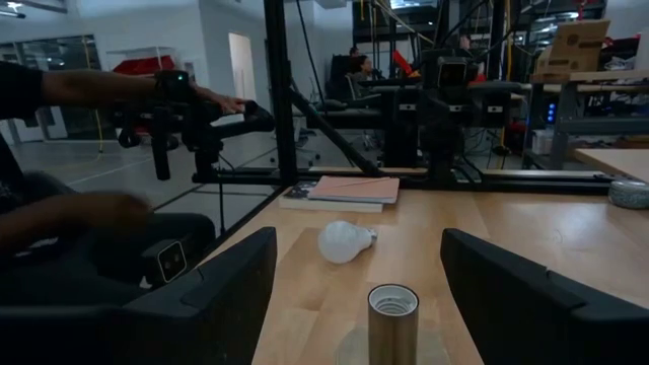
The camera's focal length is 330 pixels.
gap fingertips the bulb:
0.348 m
